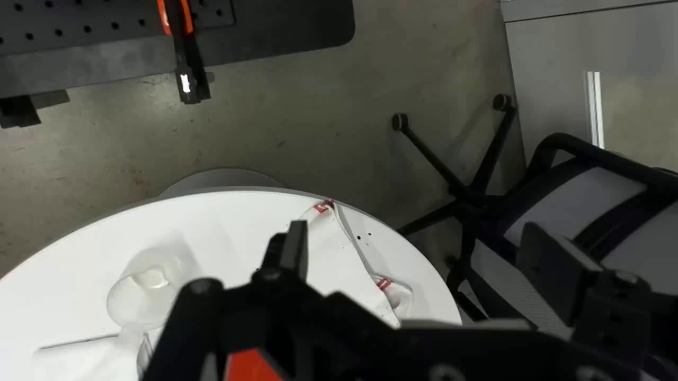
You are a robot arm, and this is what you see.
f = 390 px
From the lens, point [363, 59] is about 50in away.
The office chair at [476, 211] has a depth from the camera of 38in.
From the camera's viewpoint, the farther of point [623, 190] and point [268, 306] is point [623, 190].
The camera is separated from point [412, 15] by 50in.
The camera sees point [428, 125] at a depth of 56in.
